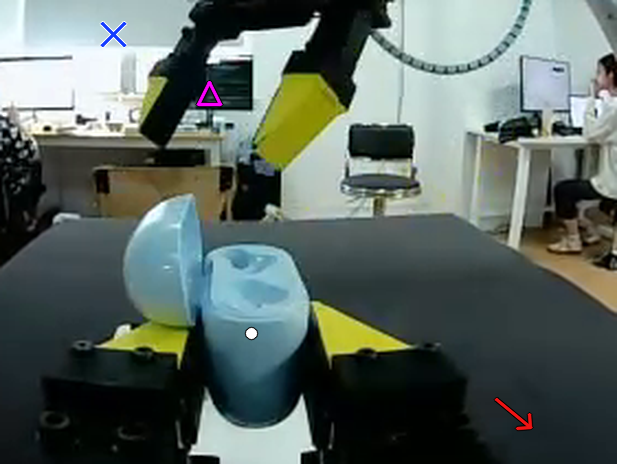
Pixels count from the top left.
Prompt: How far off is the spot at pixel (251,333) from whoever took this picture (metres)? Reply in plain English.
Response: About 0.10 metres.

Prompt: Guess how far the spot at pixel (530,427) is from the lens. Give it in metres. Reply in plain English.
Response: The depth is 0.28 metres.

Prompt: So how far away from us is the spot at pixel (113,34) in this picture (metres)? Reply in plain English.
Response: Its depth is about 2.47 metres.

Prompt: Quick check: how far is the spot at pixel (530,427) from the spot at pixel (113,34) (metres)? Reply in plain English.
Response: Around 2.90 metres, point to point.

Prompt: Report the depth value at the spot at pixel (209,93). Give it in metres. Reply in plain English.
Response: The camera is 2.56 metres from the spot at pixel (209,93).

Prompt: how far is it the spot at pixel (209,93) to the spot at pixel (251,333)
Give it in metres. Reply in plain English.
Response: Around 2.66 metres.

